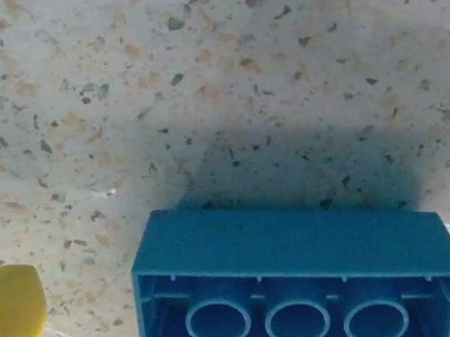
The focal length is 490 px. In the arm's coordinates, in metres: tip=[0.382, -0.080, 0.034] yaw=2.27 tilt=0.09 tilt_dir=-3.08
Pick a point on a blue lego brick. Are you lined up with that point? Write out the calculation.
Blue lego brick: pixel (261, 296)
Where the gripper would land: (270, 294)
Error right in the image ≈ -0.001 m
Error up in the image ≈ -0.003 m
Image right, in the arm's axes = (cos(yaw), sin(yaw)) = (cos(2.27), sin(2.27)) = (-0.644, 0.765)
Image up, in the arm's axes = (-sin(yaw), cos(yaw)) = (-0.765, -0.644)
Move = error right · image right + error up · image up = -0.001 · (-0.644, 0.765) + (-0.003) · (-0.765, -0.644) = (0.003, 0.001) m
New position = tip + move = (0.382, -0.080) + (0.003, 0.001) = (0.385, -0.079) m
Distance to move = √(0.003² + 0.001²) = 0.003 m
Lined up (within 0.02 m)? 0.003 < 0.02, so yes
